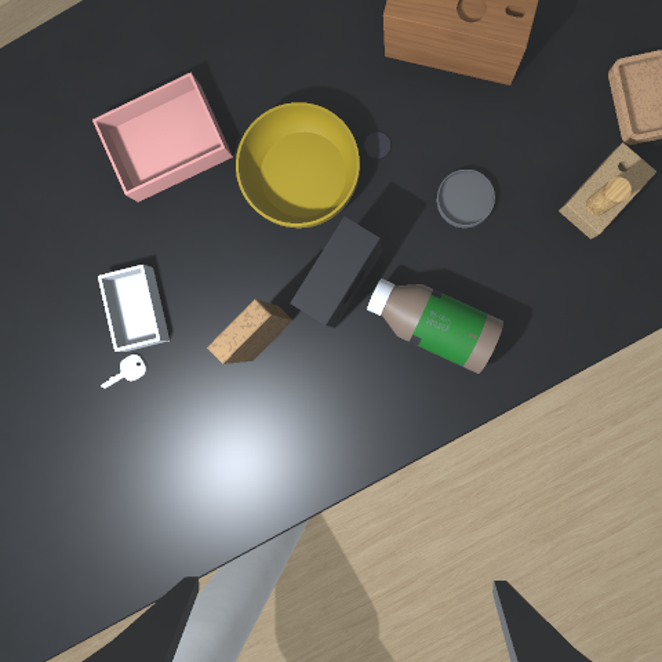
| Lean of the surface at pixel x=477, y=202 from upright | 90 degrees |
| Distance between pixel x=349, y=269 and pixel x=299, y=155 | 14 cm |
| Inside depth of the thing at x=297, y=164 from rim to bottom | 3 cm |
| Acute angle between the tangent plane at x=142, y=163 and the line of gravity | 90 degrees |
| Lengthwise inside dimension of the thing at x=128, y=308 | 6 cm |
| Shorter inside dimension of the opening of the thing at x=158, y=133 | 7 cm |
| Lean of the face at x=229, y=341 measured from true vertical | 89 degrees |
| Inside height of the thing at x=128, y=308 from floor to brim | 2 cm |
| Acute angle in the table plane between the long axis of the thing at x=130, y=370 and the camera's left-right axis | 31 degrees |
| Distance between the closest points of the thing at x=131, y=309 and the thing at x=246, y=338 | 7 cm |
